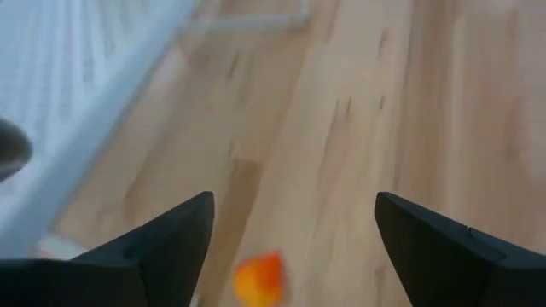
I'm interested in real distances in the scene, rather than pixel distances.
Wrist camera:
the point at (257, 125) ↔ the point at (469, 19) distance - 21.3 centimeters
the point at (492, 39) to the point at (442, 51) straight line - 3.8 centimeters
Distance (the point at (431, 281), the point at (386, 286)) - 9.9 centimeters
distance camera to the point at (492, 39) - 22.7 centimeters
